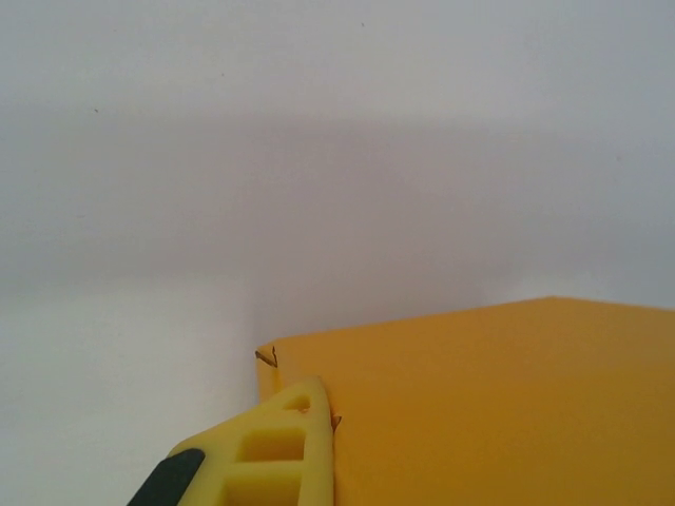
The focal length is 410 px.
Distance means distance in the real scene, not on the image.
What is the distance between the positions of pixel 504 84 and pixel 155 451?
1.165ft

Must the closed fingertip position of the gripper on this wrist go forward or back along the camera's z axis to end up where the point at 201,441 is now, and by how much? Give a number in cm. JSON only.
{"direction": "back", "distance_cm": 2.5}

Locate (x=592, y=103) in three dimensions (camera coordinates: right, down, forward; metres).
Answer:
(0.228, -0.132, 0.361)

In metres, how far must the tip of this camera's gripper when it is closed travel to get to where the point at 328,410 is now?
0.015

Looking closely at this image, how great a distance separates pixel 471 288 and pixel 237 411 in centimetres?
16.5

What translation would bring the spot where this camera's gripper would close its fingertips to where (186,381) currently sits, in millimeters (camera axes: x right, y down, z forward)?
(-78, 31, 119)

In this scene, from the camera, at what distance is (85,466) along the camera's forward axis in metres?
0.191

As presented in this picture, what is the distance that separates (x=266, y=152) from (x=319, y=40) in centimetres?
10.3

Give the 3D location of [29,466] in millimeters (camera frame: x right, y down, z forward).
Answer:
(-138, 96, 185)

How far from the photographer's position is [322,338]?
0.236 metres

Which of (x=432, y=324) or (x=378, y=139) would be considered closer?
(x=432, y=324)

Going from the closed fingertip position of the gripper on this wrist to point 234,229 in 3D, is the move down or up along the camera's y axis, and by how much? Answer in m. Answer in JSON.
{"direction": "up", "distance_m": 0.048}

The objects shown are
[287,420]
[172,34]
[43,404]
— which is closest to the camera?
[287,420]

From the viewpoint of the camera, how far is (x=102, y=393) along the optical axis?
0.201m

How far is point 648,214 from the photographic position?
1.115 feet

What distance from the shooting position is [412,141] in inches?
11.64

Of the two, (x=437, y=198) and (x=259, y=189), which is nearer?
(x=259, y=189)

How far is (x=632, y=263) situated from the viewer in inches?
12.58

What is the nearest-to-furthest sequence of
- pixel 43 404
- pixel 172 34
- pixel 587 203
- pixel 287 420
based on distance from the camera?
pixel 287 420, pixel 43 404, pixel 172 34, pixel 587 203

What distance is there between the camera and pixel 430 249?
274 millimetres

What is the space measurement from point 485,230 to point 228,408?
203 millimetres

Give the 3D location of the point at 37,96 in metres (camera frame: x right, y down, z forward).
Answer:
(-0.169, -0.089, 0.234)

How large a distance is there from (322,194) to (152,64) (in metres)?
0.135

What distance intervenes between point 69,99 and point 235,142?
97 mm

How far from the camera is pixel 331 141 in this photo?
27.7cm

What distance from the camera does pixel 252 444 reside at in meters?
0.072

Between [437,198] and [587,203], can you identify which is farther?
[587,203]
